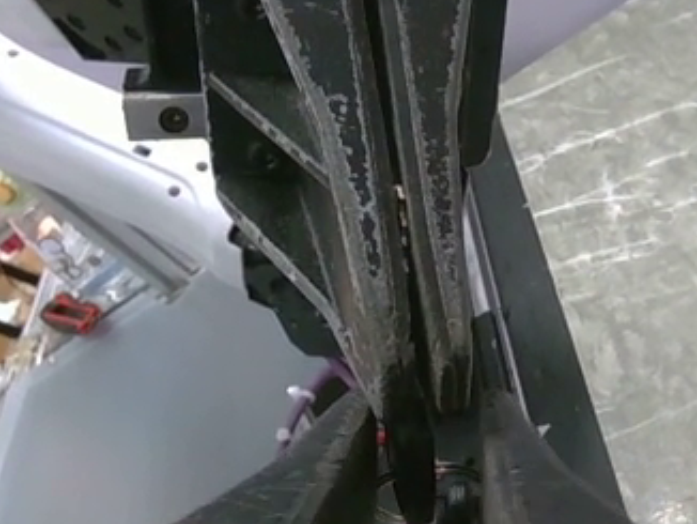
[request] Which is further into the scene, point (35, 328) or point (259, 45)?
[A] point (35, 328) [B] point (259, 45)
[reply] A
[request] What's the straight distance from point (550, 300) over to point (35, 328)?
[A] 26.6 inches [B] 44.7 inches
[reply] A
[request] How far from the camera would you say point (182, 88) is?
[A] 7.2 inches [B] 12.1 inches [C] 20.4 inches [D] 4.3 inches
[reply] A
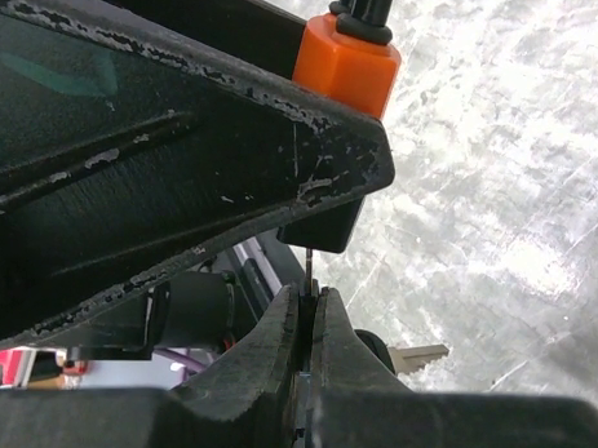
[request] Which is further into the scene, point (404, 52) or point (51, 251)?
[A] point (51, 251) [B] point (404, 52)
[reply] B
[request] What's the straight distance from point (103, 200) over to point (593, 282)?
[A] 7.3 inches [B] 2.6 inches [C] 4.3 inches
[reply] A
[request] How far from the camera would you say point (103, 200) is?
[A] 2.0 inches [B] 3.5 inches [C] 6.1 inches
[reply] B
